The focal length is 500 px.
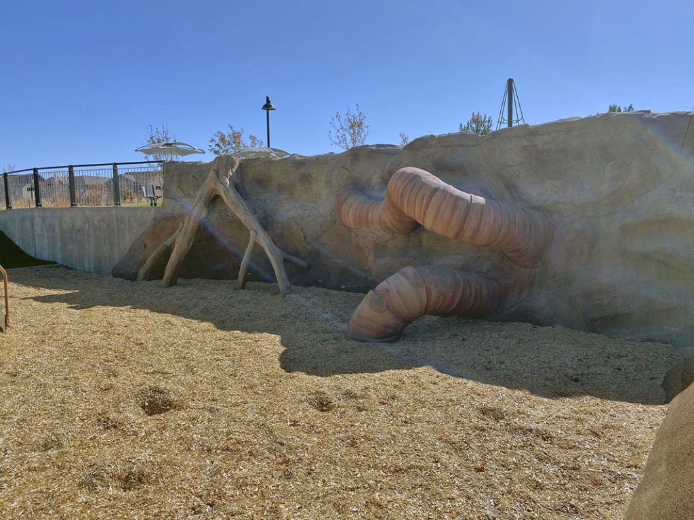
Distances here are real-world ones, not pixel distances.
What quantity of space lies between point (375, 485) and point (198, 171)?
6.81m

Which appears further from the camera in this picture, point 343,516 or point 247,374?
point 247,374

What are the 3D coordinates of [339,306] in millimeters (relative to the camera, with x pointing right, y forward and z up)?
(-93, 5980, -553)

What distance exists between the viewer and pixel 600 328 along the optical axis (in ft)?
15.4

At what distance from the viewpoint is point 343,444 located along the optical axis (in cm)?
257

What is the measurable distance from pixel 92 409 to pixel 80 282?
6.10m

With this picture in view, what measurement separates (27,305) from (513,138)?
5999mm

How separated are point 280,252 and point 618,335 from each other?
4.15 m

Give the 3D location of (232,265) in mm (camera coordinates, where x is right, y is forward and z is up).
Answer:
(-1835, 8016, -81)

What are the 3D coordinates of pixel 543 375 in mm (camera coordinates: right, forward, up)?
(1389, 3541, -815)

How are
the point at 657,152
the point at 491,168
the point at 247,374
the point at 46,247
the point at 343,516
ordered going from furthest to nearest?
the point at 46,247
the point at 491,168
the point at 657,152
the point at 247,374
the point at 343,516

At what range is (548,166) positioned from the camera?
16.6ft

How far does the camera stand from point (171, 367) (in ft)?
12.4

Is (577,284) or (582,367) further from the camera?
(577,284)

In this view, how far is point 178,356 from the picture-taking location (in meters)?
4.04

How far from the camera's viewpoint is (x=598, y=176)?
4781 mm

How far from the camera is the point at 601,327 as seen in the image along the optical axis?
4.70 metres

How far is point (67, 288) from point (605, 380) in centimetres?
737

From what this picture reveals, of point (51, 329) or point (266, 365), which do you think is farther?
point (51, 329)

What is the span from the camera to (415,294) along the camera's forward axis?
4.53 metres

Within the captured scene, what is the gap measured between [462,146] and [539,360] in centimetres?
273

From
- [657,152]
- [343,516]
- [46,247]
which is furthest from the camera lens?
[46,247]

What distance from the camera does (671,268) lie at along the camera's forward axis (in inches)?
173
